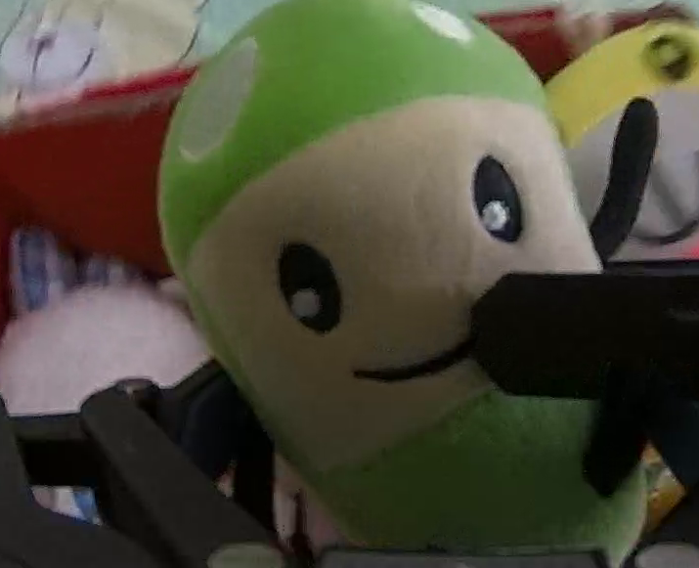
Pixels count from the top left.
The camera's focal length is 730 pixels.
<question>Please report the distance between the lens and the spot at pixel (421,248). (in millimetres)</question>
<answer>about 96 mm</answer>
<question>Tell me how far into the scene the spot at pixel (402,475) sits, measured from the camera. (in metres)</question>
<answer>about 0.108 m</answer>
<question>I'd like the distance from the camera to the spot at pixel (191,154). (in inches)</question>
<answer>about 4.1 in</answer>
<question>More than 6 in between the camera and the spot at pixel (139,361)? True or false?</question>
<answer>true</answer>
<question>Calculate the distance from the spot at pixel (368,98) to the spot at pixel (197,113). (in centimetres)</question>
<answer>about 2.7 cm</answer>
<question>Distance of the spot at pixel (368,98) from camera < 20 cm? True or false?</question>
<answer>true</answer>
